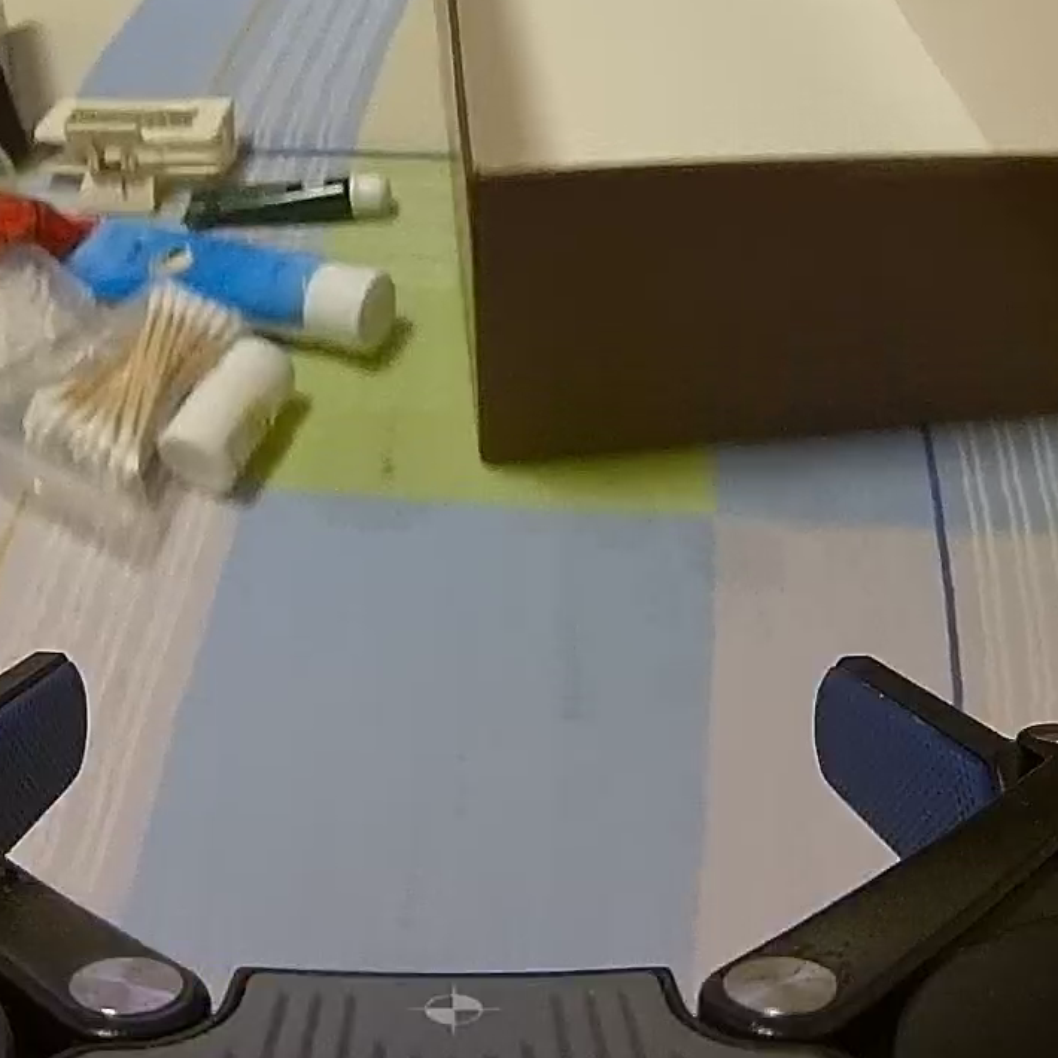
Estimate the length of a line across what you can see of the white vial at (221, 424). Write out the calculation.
Actual size ≈ 5.4 cm
Edge pixels: (181, 485), (275, 345)
Size in the image = sqrt((275 - 181)^2 + (485 - 345)^2) = 169 px
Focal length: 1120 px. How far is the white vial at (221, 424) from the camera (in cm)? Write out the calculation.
Depth = focal length * actual size / size in the image = 1120 * 5.4 / 169 = 35.8 cm
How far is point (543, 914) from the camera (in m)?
0.263
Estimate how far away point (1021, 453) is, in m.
0.346
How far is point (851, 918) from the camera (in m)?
0.063
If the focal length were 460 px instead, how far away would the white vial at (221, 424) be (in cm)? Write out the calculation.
Depth = focal length * actual size / size in the image = 460 * 5.4 / 169 = 14.7 cm
